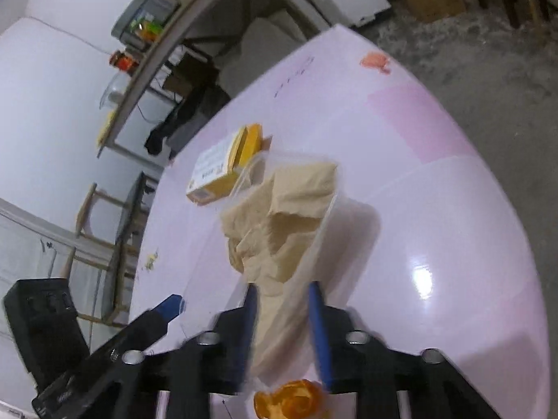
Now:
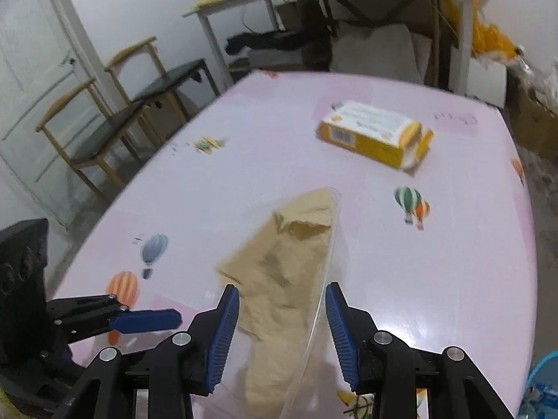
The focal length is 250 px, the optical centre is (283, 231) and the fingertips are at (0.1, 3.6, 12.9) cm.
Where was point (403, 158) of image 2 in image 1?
[241, 176]
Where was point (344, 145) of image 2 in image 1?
[210, 199]
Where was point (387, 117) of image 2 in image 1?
[219, 149]
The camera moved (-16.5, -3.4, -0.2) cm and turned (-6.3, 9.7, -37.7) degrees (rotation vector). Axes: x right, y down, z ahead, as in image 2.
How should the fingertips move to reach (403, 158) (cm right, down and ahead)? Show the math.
Match in image 1: (241, 176)
Lens distortion: too large to triangulate
Depth by eye ~ 24.9 cm
Right of the camera ~ 13.5 cm
Down from the camera ~ -8.1 cm
Offset = (right, down, depth) - fingertips = (13.5, -8.1, 24.9) - (0.1, 3.6, 12.9) = (13.4, -11.7, 12.0) cm
Between the fingers? no
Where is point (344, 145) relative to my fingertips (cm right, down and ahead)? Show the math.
Match in image 1: (210, 199)
Lens distortion: small
Corrected for the turn = (210, 199) rotated by (6.3, -9.7, 37.7) degrees = (210, 114)
Shift in x = 210 - 344 = -134 px
Pixels from centre = 210 - 283 = -73 px
Depth = (focal length * move right - pixels from centre * move ahead) / shift = (250 * (-16.5) - (-73) * (-0.2)) / (-134) = (-4125 - 14.6) / (-134) = -4139.6 / (-134) = 30.9 cm
Right of the camera ~ 8.0 cm
Down from the camera ~ -11.2 cm
Offset = (right, down, depth) - fingertips = (8.0, -11.2, 30.9) - (0.1, 3.6, 12.9) = (7.9, -14.8, 18.0) cm
Between the fingers? no
